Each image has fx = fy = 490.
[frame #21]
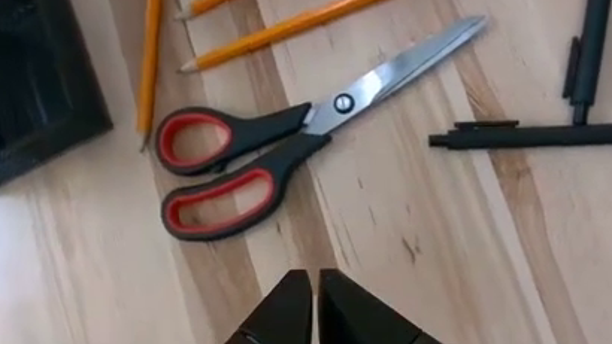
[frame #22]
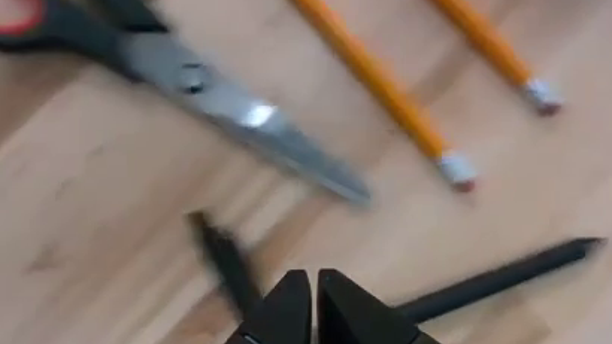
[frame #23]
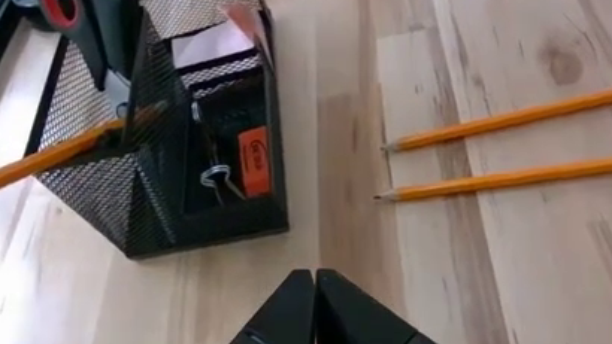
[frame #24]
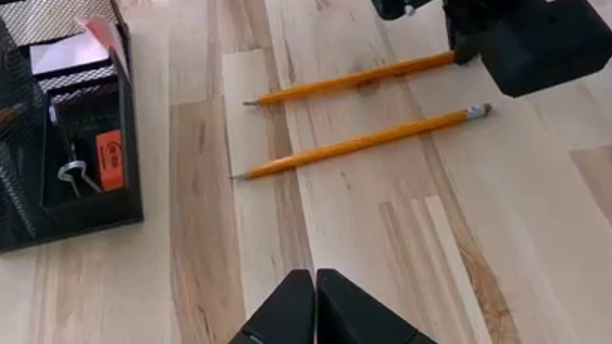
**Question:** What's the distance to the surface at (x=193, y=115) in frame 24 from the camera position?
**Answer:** ~37.1 centimetres.

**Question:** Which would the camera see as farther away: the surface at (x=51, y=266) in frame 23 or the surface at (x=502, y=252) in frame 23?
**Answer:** The surface at (x=51, y=266) in frame 23.

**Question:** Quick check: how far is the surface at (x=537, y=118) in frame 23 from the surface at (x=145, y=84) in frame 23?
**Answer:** ~22.2 centimetres.

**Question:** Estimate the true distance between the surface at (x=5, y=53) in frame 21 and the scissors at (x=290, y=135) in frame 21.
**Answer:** ~19.1 centimetres.

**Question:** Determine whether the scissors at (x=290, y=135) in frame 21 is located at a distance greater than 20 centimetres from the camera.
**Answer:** Yes.

